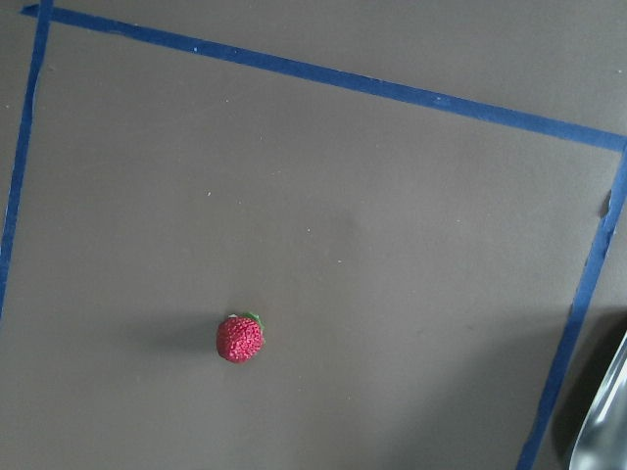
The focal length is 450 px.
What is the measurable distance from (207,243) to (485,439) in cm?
23.1

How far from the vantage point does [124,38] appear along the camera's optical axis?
0.302 metres

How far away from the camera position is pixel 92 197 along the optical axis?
31.7 centimetres

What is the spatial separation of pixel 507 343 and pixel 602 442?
0.077 metres

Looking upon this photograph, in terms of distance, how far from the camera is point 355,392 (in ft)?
1.021

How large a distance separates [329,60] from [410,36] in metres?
0.052

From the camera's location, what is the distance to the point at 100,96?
0.308m

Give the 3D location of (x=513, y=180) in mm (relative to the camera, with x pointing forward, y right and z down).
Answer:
(284, 126, -33)

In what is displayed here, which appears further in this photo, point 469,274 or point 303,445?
point 303,445

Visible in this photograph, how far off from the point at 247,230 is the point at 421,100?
14.2 centimetres

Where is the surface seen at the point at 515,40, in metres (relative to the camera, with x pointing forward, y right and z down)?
(0.275, 0.123, -0.118)

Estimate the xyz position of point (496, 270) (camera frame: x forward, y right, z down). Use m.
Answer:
(0.291, 0.118, 0.024)

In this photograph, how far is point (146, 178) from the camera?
1.022 ft

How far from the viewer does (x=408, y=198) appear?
0.293m

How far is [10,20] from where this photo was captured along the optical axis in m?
0.307

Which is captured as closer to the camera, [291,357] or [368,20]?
[368,20]

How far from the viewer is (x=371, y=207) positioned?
29.7 centimetres

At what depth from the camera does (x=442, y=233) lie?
0.293 metres

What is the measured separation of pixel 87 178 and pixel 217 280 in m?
0.115

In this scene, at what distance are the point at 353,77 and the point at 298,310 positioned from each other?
0.158 metres
